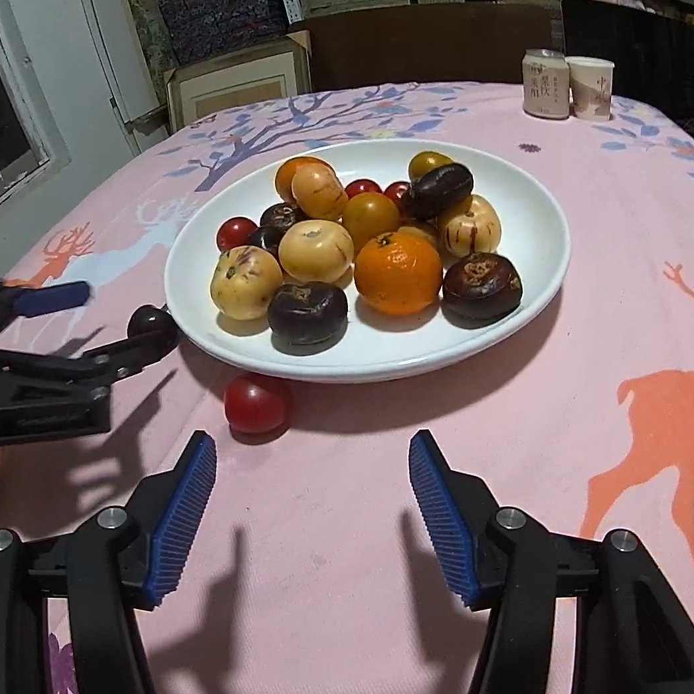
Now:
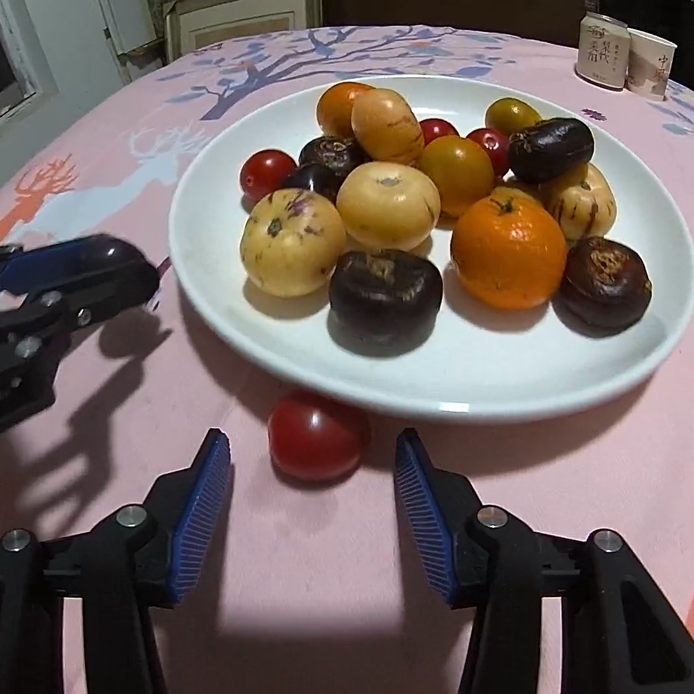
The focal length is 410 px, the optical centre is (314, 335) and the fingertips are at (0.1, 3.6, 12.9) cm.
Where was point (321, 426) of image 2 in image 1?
[254, 393]
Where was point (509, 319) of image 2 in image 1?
[403, 322]
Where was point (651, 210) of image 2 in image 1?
[543, 223]
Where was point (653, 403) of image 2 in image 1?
[532, 376]
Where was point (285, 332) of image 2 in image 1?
[241, 341]
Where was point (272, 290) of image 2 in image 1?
[232, 316]
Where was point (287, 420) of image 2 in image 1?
[234, 393]
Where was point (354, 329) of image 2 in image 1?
[282, 335]
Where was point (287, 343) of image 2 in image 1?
[242, 347]
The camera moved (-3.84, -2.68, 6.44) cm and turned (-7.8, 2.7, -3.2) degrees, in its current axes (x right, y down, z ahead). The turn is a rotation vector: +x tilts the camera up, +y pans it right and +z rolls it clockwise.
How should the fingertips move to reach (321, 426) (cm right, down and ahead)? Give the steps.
In image 1: (254, 393)
Lens distortion: small
Corrected for the turn = (254, 393) rotated by (7.8, -2.7, 3.2) degrees = (233, 333)
Parallax in y = 333 - 426 = -93 px
Pixels from centre = 333 - 335 = -2 px
Depth = (focal length · move down - pixels from centre · move ahead) / parallax = (410 · (-2.68) - (-2) · 6.44) / (-93) = (-1098.8 - (-12.88)) / (-93) = -1085.92 / (-93) = 11.7 cm
Right of the camera = (x - centre x) · depth / focal length = (321 - 314) · 11.7 / 410 = 0.2 cm
Down from the camera = (y - centre y) · depth / focal length = (426 - 335) · 11.7 / 410 = 2.6 cm
From the fingertips = (right, down, depth) - fingertips = (0.2, 2.6, 11.7) - (0.1, 3.6, 12.9) = (0.1, -1.0, -1.2) cm
Would closing now pinch that exact spot? maybe
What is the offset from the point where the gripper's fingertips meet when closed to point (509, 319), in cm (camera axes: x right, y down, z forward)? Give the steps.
In image 1: (403, 322)
Lens distortion: too large to triangulate
Depth ≈ 14.9 cm
Right of the camera ≈ 7.7 cm
Down from the camera ≈ -0.6 cm
From the fingertips = (right, down, depth) - fingertips = (7.7, -0.6, 14.9) - (0.1, 3.6, 12.9) = (7.6, -4.2, 2.0) cm
Would closing now pinch that exact spot? no
